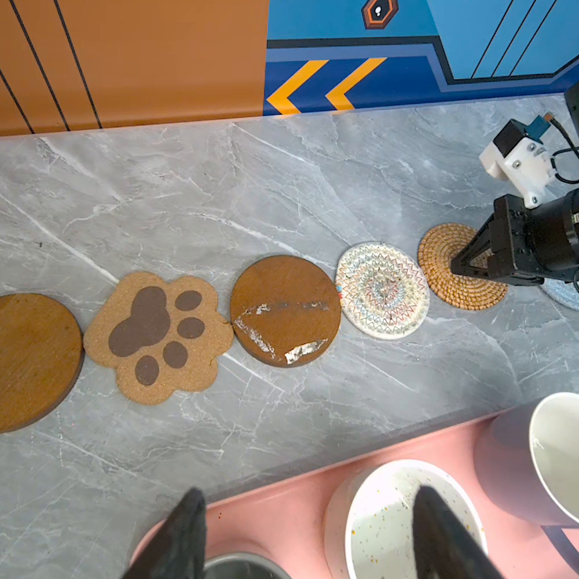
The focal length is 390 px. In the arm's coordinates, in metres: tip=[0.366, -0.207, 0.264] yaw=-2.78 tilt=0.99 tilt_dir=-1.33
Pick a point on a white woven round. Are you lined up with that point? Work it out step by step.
White woven round: pixel (381, 279)
Going straight down, the gripper lands at: (251, 521)
Error right in the picture ≈ 0.122 m
Error up in the picture ≈ 0.212 m
Picture right, in the arm's axes = (cos(yaw), sin(yaw)) = (cos(-2.78), sin(-2.78)) = (-0.935, -0.354)
Picture up, in the arm's axes = (-sin(yaw), cos(yaw)) = (0.354, -0.935)
Move = error right × picture right + error up × picture up = 0.122 × (-0.935, -0.354) + 0.212 × (0.354, -0.935) = (-0.039, -0.241) m
Target = tip + move = (0.366, -0.207) + (-0.039, -0.241) = (0.327, -0.448) m
Length of the move = √((-0.039)² + (-0.241)²) = 0.244 m
Lined up (within 0.02 m)? 0.244 ≥ 0.02, so no
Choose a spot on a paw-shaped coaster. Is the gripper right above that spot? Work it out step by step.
Paw-shaped coaster: pixel (161, 332)
Going straight down, the gripper lands at: (251, 521)
Error right in the picture ≈ -0.091 m
Error up in the picture ≈ 0.141 m
Picture right, in the arm's axes = (cos(yaw), sin(yaw)) = (cos(-2.78), sin(-2.78)) = (-0.935, -0.354)
Picture up, in the arm's axes = (-sin(yaw), cos(yaw)) = (0.354, -0.935)
Move = error right × picture right + error up × picture up = -0.091 × (-0.935, -0.354) + 0.141 × (0.354, -0.935) = (0.135, -0.100) m
Target = tip + move = (0.366, -0.207) + (0.135, -0.100) = (0.501, -0.307) m
Length of the move = √(0.135² + (-0.100)²) = 0.168 m
Lined up (within 0.02 m)? 0.168 ≥ 0.02, so no
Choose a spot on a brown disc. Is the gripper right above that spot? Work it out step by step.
Brown disc: pixel (7, 356)
Going straight down, the gripper lands at: (251, 521)
Error right in the picture ≈ -0.207 m
Error up in the picture ≈ 0.112 m
Picture right, in the arm's axes = (cos(yaw), sin(yaw)) = (cos(-2.78), sin(-2.78)) = (-0.935, -0.354)
Picture up, in the arm's axes = (-sin(yaw), cos(yaw)) = (0.354, -0.935)
Move = error right × picture right + error up × picture up = -0.207 × (-0.935, -0.354) + 0.112 × (0.354, -0.935) = (0.233, -0.031) m
Target = tip + move = (0.366, -0.207) + (0.233, -0.031) = (0.599, -0.238) m
Length of the move = √(0.233² + (-0.031)²) = 0.235 m
Lined up (within 0.02 m)? 0.235 ≥ 0.02, so no
